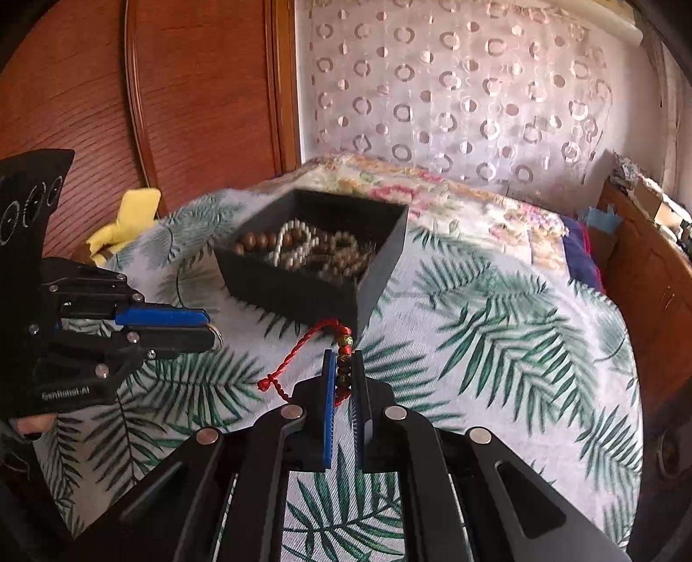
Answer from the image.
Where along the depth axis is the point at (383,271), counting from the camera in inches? 8.2
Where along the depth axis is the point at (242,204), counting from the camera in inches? 15.3
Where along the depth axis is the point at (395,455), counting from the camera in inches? 2.6
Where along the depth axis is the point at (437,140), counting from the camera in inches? 66.7
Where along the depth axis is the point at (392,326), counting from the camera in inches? 8.1
